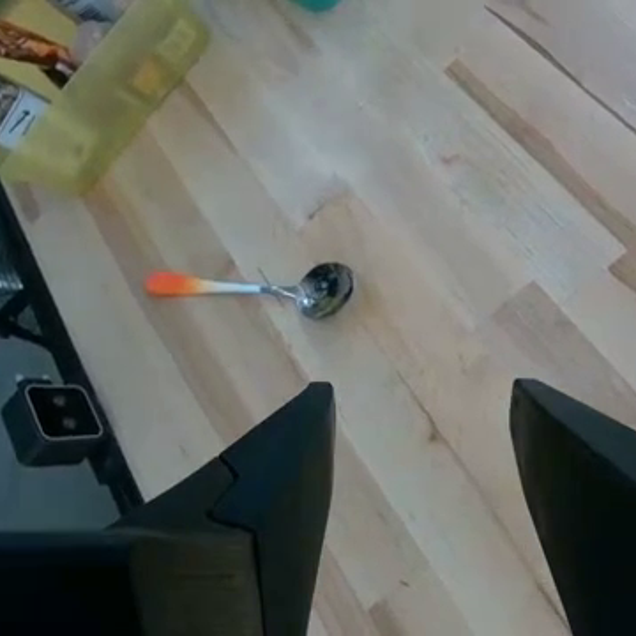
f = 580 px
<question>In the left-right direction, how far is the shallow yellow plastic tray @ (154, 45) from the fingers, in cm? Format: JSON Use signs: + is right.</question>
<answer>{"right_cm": -16.6}</answer>
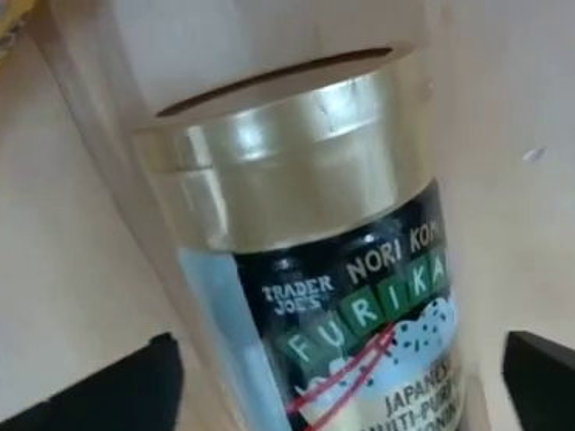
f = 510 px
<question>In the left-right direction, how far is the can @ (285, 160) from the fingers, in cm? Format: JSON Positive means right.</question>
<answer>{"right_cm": -1.4}</answer>
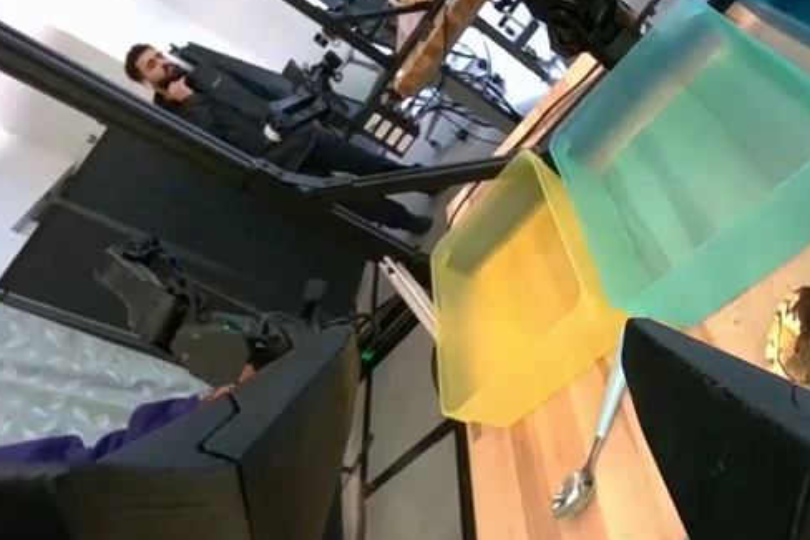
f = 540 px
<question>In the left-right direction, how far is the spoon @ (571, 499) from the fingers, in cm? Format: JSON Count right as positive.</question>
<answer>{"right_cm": 8.2}</answer>
